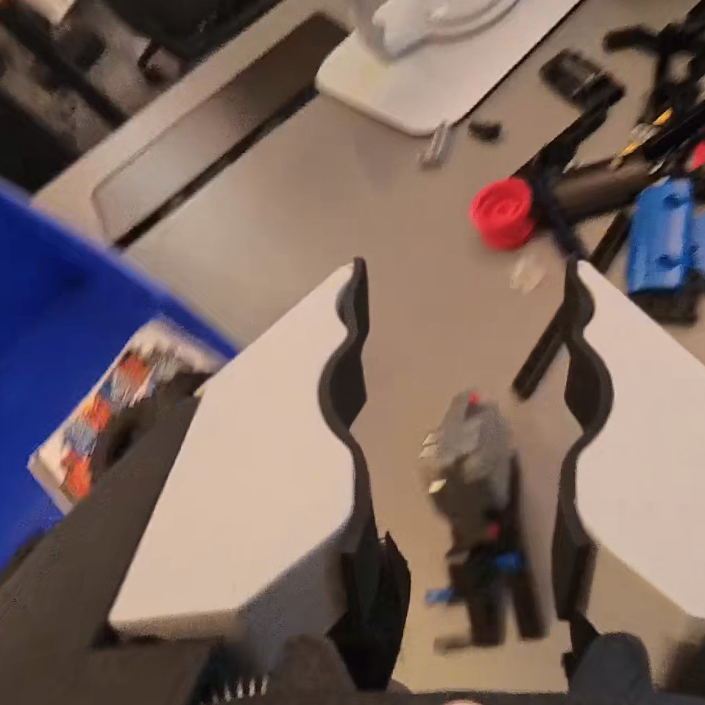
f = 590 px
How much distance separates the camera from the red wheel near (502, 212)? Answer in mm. 292
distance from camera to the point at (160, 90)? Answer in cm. 244.5
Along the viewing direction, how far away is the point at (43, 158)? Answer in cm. 198.2
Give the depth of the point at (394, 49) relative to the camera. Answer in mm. 422
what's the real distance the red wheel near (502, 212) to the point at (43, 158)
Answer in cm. 201.5
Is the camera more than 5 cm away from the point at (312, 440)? yep
